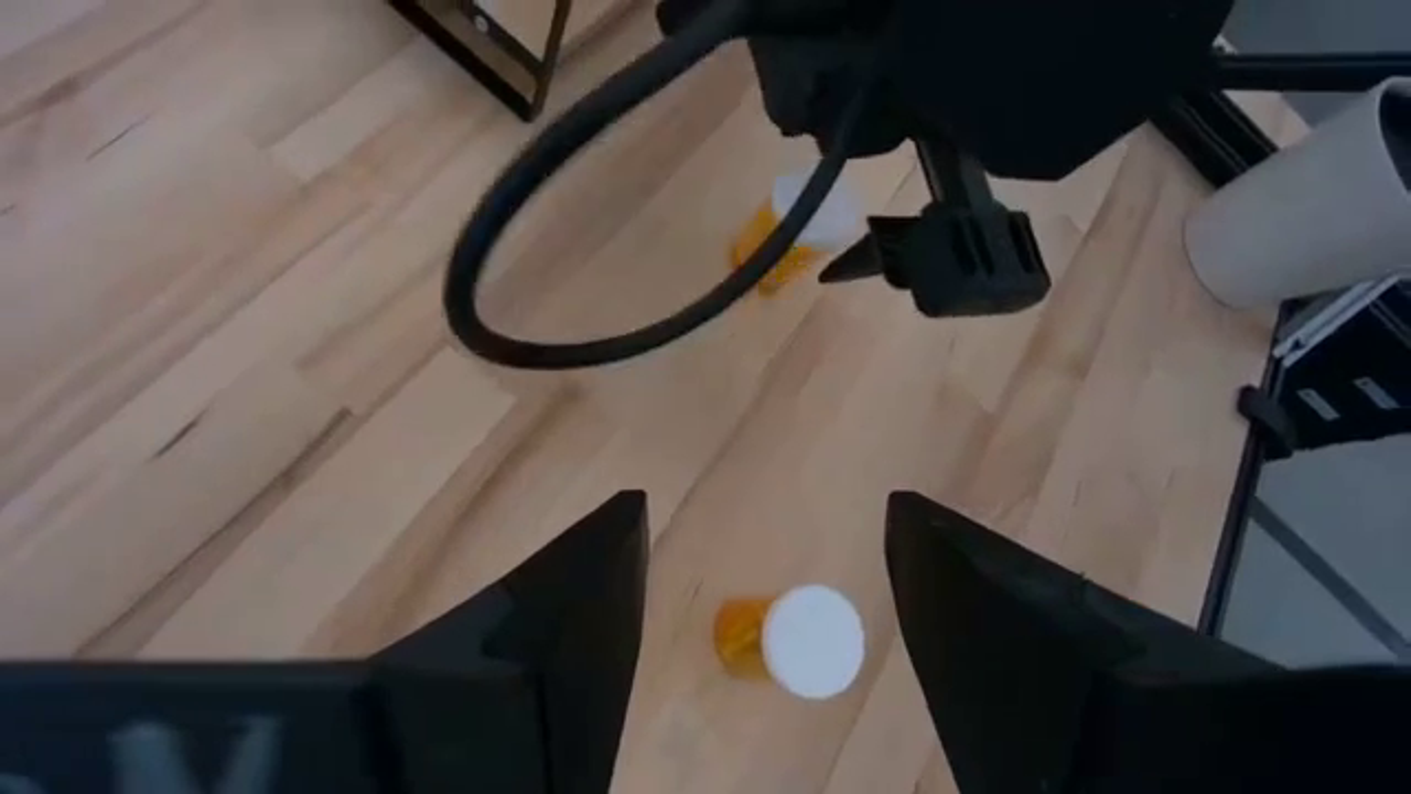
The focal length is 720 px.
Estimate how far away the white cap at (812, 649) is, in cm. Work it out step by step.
Real size ≈ 4.4 cm
Endpoints: (812, 585), (812, 698)
Size in pixels = 698 − 585 = 113 px
Depth = focal length × real size / size in pixels = 720 × 4.4 / 113 = 28.0 cm
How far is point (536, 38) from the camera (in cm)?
34.2
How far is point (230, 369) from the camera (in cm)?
29.7
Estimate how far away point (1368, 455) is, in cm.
170.9
